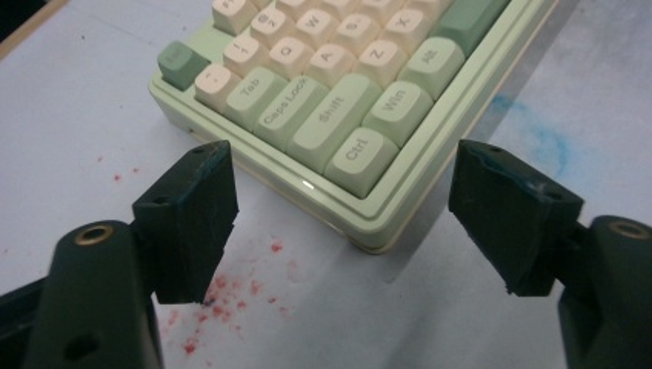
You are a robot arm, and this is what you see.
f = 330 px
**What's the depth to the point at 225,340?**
12.7 centimeters

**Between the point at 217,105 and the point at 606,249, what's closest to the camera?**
the point at 606,249

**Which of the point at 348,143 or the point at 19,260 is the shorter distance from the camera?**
the point at 348,143

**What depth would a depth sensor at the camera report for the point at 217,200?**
9.1 centimeters

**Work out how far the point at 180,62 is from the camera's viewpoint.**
15.2 centimeters

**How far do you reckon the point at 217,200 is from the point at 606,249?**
8.9 centimeters

